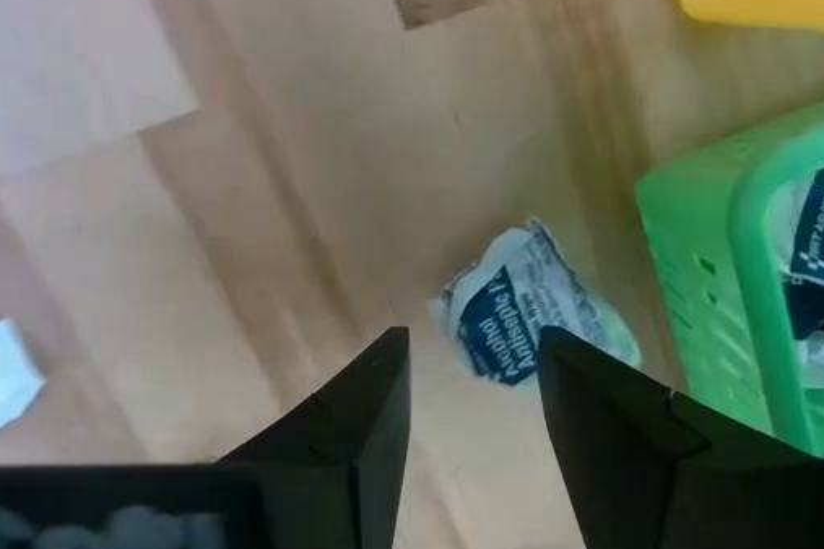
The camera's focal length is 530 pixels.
For the fingertips to be even with the crumpled white-blue sachet near (529, 320), the arm must advance 0.6 cm.
Relative to the jaws, the side-to-side position of the small green bin near (699, 276) is 3.6 cm to the right.
From the hand camera's perspective, the crumpled white-blue sachet near (529, 320) is offset from the gripper centerline by 0.5 cm up.
Relative to the jaws, the side-to-side position of the crumpled white-blue sachet near (529, 320) is 0.9 cm to the right.
